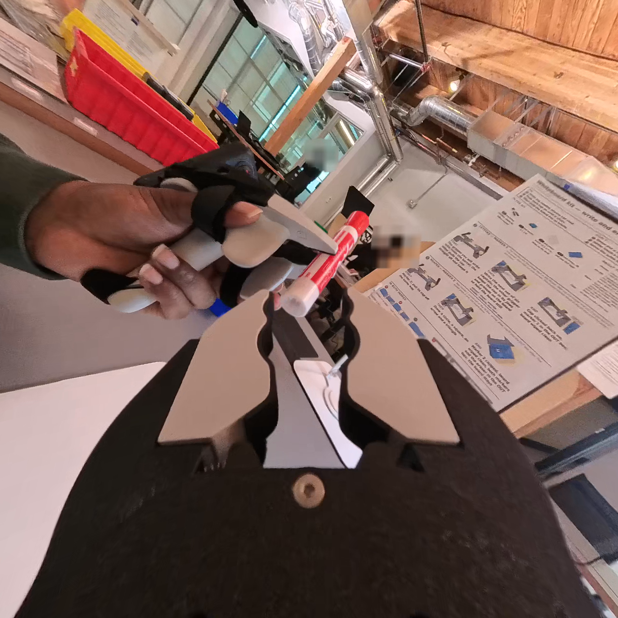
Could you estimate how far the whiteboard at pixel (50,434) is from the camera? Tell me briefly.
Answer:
Close to 20.0 cm.
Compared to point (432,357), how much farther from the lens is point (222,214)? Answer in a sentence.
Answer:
I'd say 7.4 cm.
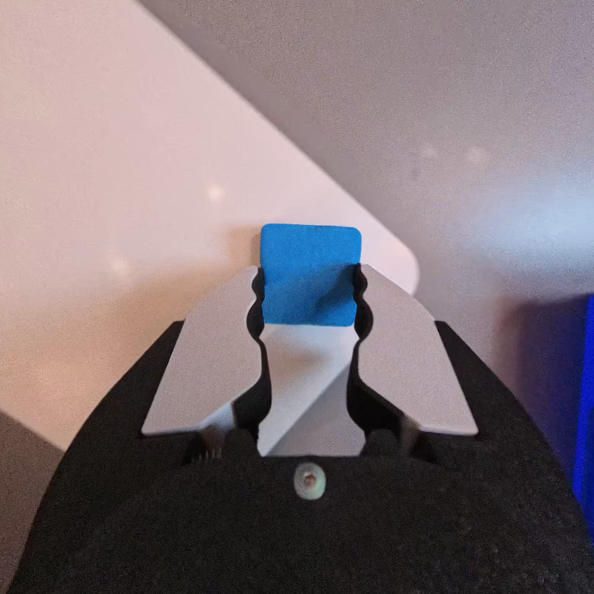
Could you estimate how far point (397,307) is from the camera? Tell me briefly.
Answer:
Close to 9.7 cm.
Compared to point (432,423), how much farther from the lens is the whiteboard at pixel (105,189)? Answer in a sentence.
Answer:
I'd say 9.1 cm.
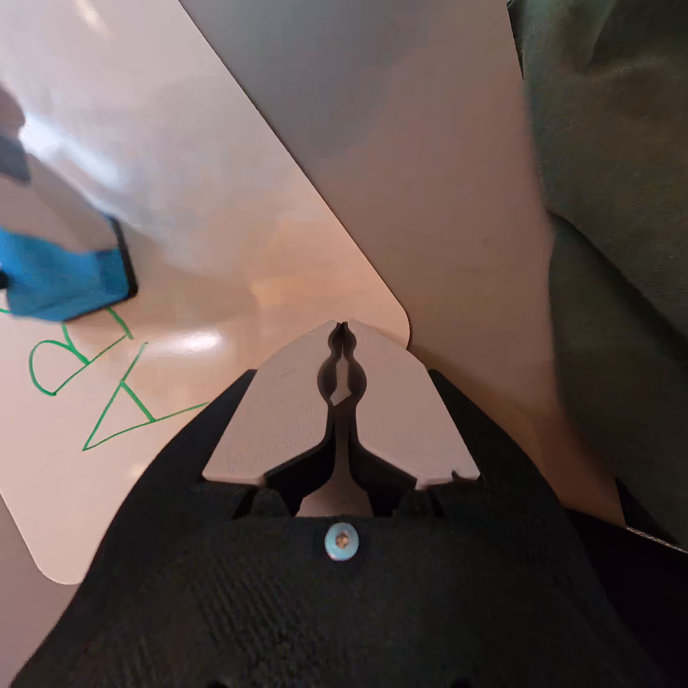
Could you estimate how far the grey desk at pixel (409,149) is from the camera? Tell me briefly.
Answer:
Close to 15.4 cm.
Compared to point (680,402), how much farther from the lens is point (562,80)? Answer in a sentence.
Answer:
I'd say 3.0 cm.
